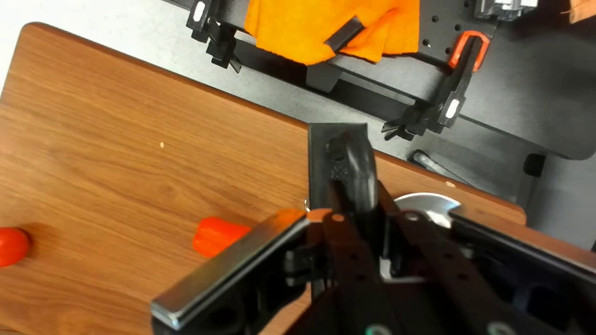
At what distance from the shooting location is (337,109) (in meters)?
1.096

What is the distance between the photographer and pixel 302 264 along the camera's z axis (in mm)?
111

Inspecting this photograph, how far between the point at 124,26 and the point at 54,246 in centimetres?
91.8

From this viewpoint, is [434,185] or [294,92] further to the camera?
[294,92]

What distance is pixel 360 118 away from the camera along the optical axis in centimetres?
109.6

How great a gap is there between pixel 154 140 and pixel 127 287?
0.567 feet

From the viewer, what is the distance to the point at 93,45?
37.0 cm

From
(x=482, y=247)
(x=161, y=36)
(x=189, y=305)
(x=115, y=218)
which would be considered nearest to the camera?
(x=189, y=305)

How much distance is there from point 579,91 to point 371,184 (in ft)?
1.241

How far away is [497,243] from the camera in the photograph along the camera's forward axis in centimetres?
10.7

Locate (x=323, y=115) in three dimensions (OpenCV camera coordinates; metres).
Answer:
(0.085, -0.168, 1.098)

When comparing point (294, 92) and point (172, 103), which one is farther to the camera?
point (294, 92)

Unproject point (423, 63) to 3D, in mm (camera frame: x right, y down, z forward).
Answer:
(137, -115, 374)

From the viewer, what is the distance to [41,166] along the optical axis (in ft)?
1.245

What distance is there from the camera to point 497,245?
0.106 meters

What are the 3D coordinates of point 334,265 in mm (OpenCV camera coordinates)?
(10, 28, 96)

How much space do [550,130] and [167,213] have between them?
0.436m

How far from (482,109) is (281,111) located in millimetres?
771

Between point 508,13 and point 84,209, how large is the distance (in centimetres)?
49.0

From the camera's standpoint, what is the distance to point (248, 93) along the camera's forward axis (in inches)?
43.04

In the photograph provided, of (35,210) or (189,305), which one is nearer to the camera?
(189,305)

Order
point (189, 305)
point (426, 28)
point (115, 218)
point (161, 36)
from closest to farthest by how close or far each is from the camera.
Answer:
point (189, 305), point (426, 28), point (115, 218), point (161, 36)

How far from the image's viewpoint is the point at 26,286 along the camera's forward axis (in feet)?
1.294
